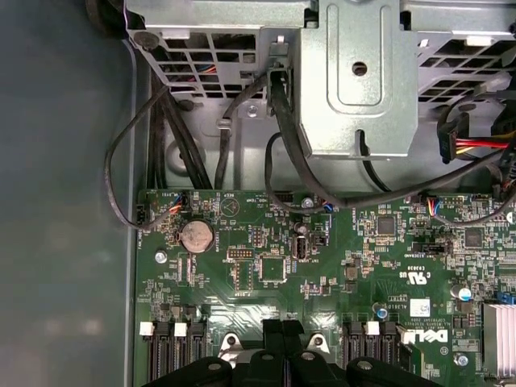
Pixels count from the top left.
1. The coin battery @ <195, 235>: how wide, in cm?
around 2.1 centimeters
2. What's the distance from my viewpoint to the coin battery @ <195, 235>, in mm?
around 201 millimeters
